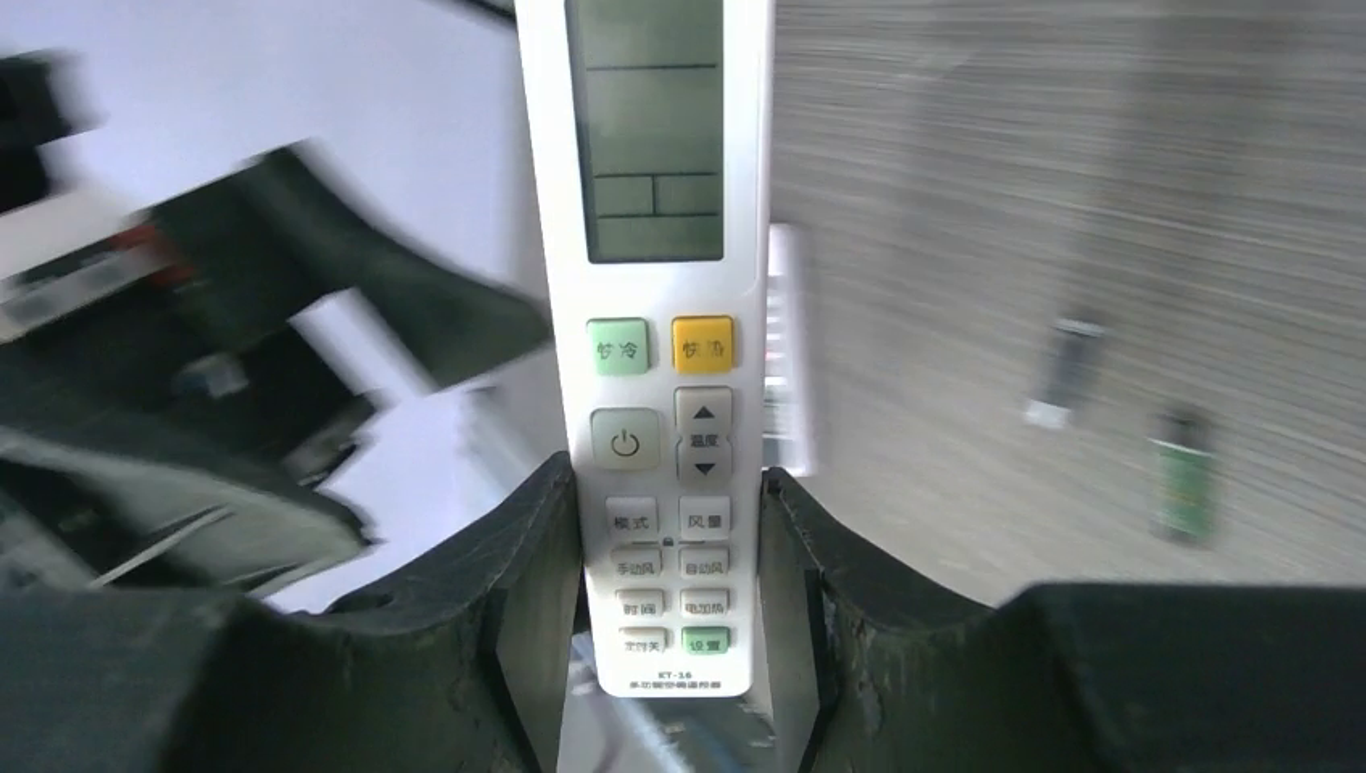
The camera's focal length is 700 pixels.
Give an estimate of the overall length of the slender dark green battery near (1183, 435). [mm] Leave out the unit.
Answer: 44
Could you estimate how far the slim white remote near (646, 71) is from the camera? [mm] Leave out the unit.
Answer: 92
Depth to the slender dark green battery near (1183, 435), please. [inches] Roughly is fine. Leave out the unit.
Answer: 9
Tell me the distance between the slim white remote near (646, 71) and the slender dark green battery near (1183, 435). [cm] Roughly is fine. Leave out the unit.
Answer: 23
